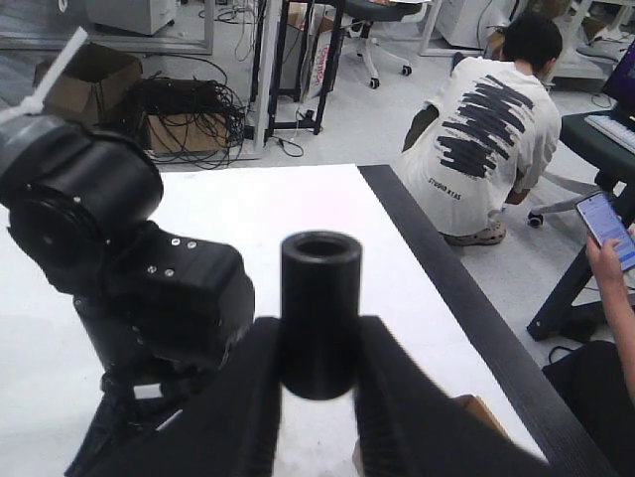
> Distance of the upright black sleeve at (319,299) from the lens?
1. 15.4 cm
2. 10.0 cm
2. 10.0 cm
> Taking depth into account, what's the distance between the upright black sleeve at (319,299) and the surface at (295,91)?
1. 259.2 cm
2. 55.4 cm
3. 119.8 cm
1. 259.2 cm
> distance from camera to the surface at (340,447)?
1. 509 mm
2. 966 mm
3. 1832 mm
1. 509 mm
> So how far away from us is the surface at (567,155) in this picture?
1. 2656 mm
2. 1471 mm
1. 2656 mm
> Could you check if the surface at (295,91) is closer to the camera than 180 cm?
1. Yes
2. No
2. No
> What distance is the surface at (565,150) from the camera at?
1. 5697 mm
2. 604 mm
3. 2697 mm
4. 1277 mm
3. 2697 mm
